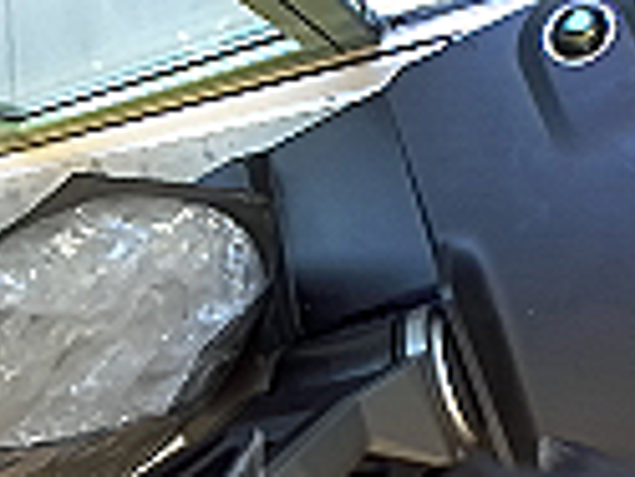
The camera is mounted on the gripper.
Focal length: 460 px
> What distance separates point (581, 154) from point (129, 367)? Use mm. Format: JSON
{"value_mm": 394}
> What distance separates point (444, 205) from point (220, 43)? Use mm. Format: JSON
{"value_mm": 638}
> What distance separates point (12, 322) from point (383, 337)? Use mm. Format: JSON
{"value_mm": 263}
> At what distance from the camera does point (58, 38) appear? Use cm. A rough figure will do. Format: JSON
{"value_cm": 112}
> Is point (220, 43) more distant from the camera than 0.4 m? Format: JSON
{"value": true}
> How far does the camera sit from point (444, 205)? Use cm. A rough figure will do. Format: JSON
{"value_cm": 43}
